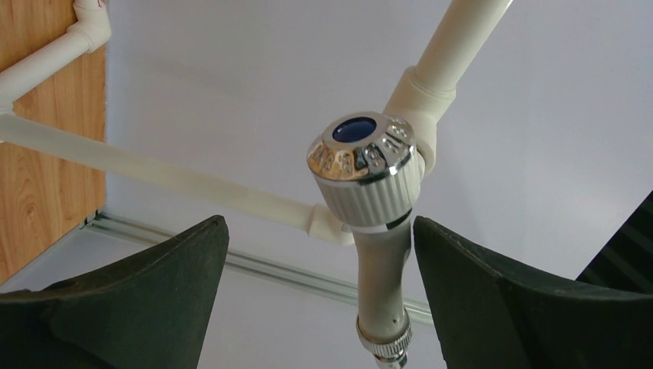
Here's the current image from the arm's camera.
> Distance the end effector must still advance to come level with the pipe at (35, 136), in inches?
5.3 in
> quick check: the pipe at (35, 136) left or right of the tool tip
Left
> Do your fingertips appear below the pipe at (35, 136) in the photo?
Yes
